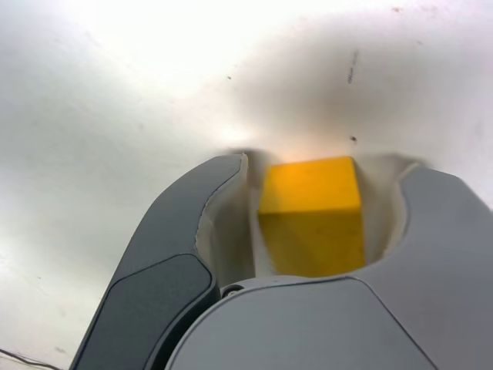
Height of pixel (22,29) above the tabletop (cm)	0
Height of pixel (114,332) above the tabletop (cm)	10
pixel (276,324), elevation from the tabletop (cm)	10
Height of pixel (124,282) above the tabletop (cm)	9
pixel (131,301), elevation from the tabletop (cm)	10
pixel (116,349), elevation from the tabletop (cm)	11
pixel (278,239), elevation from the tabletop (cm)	4
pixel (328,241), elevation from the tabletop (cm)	4
